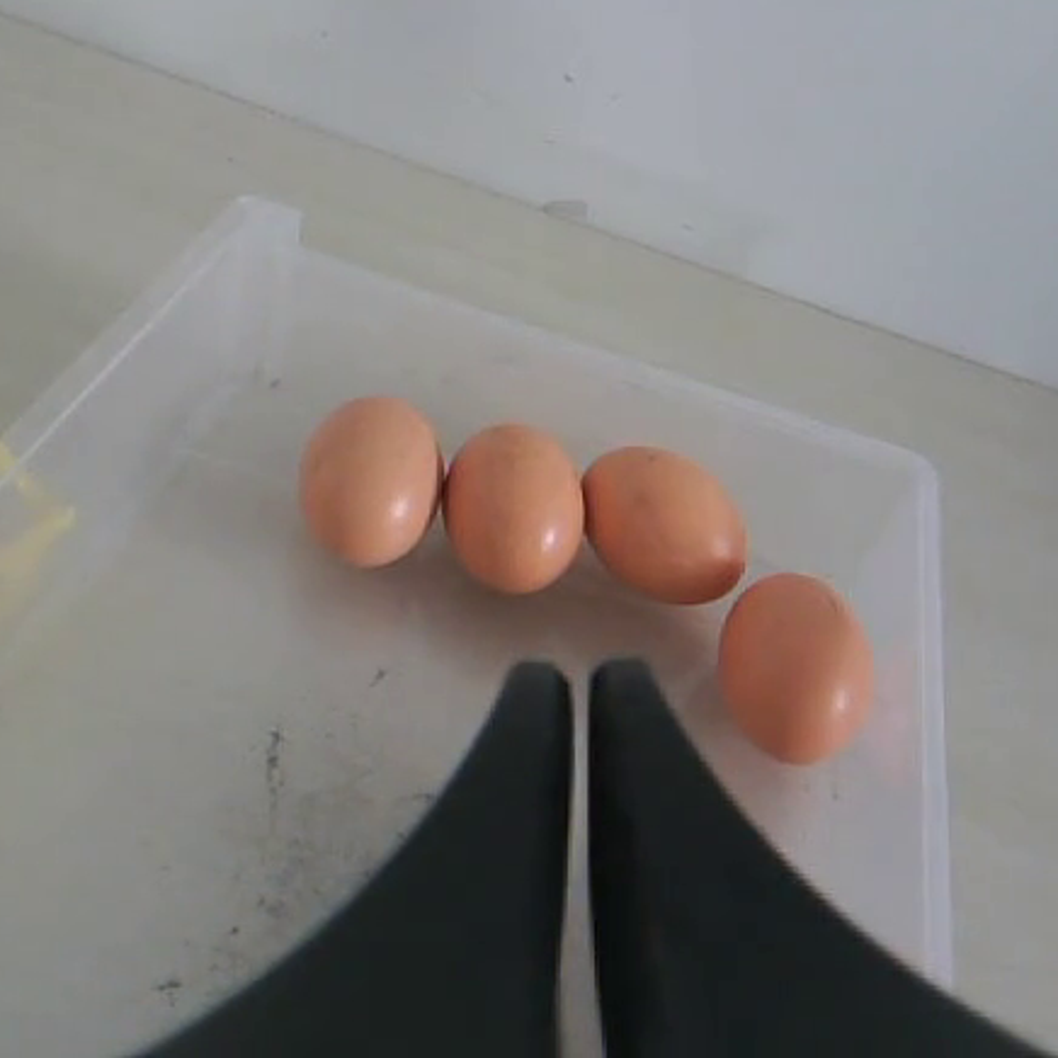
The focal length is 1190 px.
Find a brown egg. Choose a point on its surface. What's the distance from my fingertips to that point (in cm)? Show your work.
Where the fingertips would meet: at (592, 741), depth: about 12.0 cm
Brown egg: at (792, 644), depth: about 33.3 cm
Ahead = object depth - fingertip depth = 33.3 - 12.0 = 21.3 cm
Right of the fingertips: about 5.5 cm
Down from the fingertips: about 3.0 cm
Straight-line distance = sqrt(ahead^2 + right^2 + down^2) = sqrt(21.3^2 + 5.5^2 + 3.0^2) = 22.2 cm
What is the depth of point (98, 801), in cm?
29.8
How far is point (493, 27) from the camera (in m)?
0.52
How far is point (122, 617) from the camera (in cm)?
34.1
